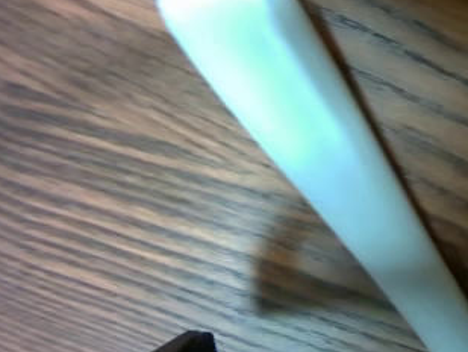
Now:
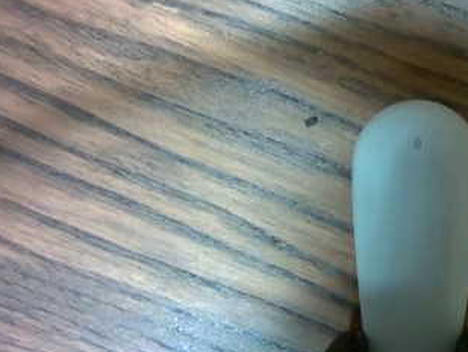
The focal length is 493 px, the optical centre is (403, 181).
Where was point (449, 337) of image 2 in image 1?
moved
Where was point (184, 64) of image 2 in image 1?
out of view
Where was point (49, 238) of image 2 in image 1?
out of view
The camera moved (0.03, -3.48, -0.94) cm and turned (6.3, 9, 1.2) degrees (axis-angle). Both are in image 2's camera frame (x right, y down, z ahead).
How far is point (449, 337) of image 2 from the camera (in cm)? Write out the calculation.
In image 1: it moved, so can't triangulate
Estimated depth: about 8.9 cm
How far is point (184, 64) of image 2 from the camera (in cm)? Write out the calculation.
In image 1: out of view, so can't triangulate
Estimated depth: about 8.6 cm
